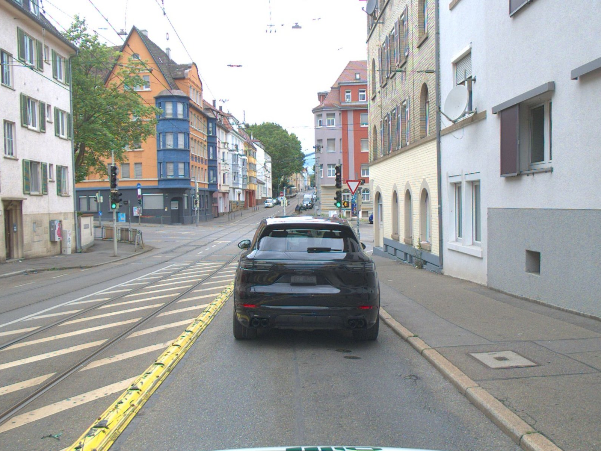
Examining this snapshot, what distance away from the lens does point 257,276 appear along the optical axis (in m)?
7.47

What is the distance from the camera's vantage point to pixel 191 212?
252 ft

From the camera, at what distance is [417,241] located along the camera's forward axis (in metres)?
21.2

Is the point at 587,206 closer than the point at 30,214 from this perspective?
Yes

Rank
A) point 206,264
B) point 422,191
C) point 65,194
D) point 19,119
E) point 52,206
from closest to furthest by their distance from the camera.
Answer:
point 422,191 → point 206,264 → point 19,119 → point 52,206 → point 65,194

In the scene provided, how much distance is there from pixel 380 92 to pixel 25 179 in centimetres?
1680

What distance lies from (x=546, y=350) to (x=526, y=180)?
4.93 meters

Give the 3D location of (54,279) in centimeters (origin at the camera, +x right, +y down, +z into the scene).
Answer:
(-804, 167, 1984)

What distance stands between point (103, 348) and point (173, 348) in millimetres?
1172

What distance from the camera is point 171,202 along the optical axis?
72.5m

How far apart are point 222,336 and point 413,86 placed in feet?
49.3

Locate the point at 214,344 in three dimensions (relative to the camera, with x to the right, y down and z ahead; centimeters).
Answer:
(-112, 147, 791)

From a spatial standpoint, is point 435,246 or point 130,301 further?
point 435,246

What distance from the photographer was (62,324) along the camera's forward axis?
32.8 feet

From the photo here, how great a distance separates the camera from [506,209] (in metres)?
12.2

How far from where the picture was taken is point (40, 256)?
29475 millimetres

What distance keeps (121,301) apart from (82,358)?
19.0 ft

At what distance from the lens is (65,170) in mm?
33531

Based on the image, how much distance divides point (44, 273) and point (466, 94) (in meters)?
16.8

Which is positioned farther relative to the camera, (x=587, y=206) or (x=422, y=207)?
(x=422, y=207)

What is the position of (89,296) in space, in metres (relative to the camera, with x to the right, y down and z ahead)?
(-4.83, 1.54, 13.90)

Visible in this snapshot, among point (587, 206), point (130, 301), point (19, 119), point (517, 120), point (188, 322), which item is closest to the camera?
point (587, 206)

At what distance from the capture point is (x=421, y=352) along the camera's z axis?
7346 millimetres
